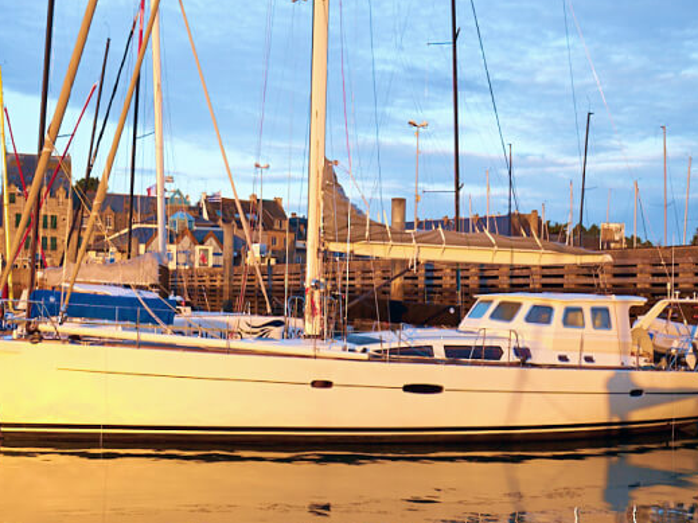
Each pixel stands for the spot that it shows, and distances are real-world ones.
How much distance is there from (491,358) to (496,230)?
4394 centimetres

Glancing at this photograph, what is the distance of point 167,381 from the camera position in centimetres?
1310

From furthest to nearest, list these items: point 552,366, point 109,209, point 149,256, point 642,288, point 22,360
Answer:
point 109,209 → point 642,288 → point 149,256 → point 552,366 → point 22,360

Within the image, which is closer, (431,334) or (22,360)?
(22,360)

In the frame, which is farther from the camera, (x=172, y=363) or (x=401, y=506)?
(x=172, y=363)

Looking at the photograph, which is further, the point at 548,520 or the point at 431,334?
the point at 431,334

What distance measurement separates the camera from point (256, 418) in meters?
13.6

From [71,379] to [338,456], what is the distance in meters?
4.40

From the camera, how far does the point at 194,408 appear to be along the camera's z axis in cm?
1331

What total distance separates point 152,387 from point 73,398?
128cm

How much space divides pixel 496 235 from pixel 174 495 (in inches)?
323

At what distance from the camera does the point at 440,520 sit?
10518mm

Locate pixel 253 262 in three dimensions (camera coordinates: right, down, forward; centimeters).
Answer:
(-209, 3, 1827)

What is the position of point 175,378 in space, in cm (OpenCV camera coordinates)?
(-273, 184, 1310)

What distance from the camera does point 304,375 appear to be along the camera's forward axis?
13.5 meters

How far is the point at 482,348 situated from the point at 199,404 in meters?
5.11

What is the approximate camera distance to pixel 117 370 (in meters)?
13.0

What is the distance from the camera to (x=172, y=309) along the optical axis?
16864 mm

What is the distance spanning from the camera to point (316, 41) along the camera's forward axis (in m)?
14.6

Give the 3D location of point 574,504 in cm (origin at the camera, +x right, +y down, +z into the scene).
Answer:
(305, 329, 1161)

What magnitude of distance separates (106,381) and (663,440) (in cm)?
1066

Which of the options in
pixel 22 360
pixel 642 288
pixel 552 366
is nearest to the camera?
pixel 22 360

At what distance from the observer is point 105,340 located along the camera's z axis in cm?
1370
